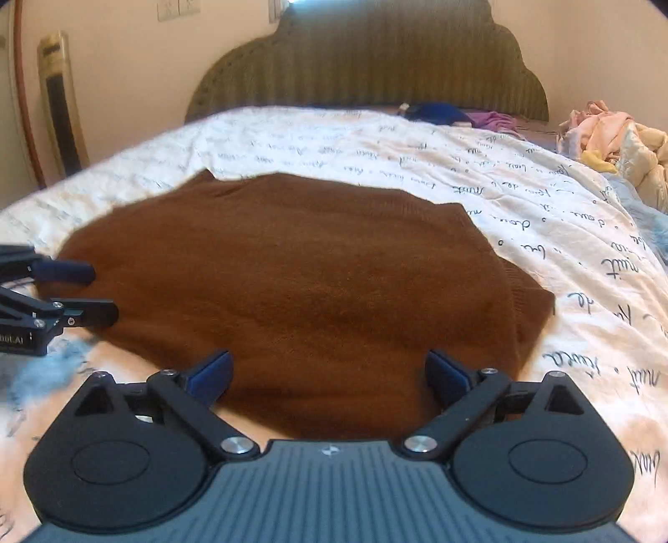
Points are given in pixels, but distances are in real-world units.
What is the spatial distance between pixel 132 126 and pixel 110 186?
783 mm

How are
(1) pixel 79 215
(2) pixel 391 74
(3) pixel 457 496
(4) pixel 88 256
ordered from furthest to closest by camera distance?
(2) pixel 391 74 > (1) pixel 79 215 > (4) pixel 88 256 > (3) pixel 457 496

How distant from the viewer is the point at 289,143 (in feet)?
1.72

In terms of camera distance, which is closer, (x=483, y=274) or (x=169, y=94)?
(x=483, y=274)

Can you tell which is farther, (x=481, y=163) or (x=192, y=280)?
(x=481, y=163)

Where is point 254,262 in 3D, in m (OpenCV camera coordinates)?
(-0.056, -0.014, 0.227)

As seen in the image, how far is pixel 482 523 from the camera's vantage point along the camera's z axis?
34 mm

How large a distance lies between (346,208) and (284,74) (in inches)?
41.49

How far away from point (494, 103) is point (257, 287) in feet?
5.94

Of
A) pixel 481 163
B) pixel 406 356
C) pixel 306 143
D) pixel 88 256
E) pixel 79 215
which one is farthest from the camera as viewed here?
pixel 306 143

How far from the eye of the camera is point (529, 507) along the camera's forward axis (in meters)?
0.03

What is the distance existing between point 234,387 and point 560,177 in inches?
20.86

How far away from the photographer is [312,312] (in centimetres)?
18.3

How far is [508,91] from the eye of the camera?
1.33 m

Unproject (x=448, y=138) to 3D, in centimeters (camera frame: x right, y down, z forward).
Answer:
(23.1, -27.6, 52.5)

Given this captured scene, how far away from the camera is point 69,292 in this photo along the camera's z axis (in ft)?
0.69

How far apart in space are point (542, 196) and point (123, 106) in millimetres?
1324

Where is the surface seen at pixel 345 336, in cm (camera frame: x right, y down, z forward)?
(0.8, 3.0, 16.6)

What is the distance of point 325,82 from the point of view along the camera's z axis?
1088 mm

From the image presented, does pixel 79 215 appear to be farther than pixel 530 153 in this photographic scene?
No

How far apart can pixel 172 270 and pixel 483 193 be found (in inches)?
14.26

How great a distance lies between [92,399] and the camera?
6.5 cm

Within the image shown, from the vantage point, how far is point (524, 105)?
1.41m
